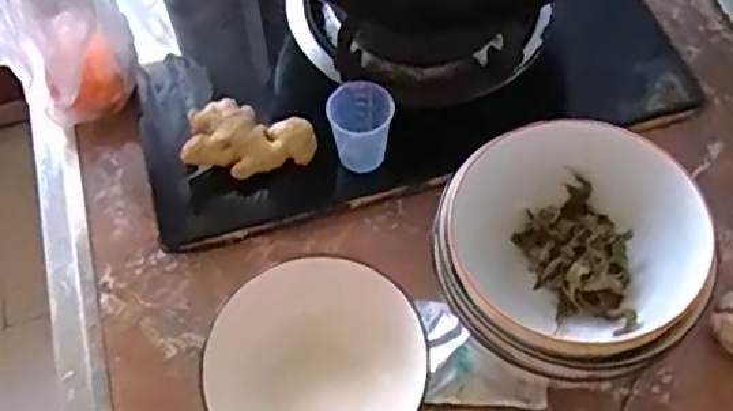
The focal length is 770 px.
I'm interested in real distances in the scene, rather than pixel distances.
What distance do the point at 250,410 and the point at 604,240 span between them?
0.232m

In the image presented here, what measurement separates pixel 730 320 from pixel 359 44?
0.318 meters

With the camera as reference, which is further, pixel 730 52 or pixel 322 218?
pixel 730 52

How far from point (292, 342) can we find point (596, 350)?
18.0 cm

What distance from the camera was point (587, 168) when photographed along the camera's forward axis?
45.6 cm

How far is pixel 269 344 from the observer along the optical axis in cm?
46.3

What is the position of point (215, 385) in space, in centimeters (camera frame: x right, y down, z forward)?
(-8.8, 10.6, 44.9)

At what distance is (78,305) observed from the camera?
0.506m

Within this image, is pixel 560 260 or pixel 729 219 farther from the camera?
pixel 729 219

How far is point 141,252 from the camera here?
532mm

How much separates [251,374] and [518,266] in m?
0.176

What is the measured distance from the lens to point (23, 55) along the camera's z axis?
0.522 meters

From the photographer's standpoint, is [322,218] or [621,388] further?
[322,218]

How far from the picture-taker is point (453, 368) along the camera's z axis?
0.485 m

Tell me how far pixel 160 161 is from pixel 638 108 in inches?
15.37

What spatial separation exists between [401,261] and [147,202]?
0.185 meters

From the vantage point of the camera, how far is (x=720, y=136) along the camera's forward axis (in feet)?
1.869

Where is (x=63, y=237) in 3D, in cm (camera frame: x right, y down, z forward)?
(-20.9, 2.2, 53.0)

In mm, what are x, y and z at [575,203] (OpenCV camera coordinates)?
(129, -1, 476)

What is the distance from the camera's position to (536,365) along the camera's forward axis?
0.402 m

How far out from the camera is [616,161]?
44.3cm

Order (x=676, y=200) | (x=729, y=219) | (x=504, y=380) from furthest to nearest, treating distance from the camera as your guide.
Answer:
(x=729, y=219), (x=504, y=380), (x=676, y=200)

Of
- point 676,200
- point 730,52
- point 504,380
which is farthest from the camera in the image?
point 730,52
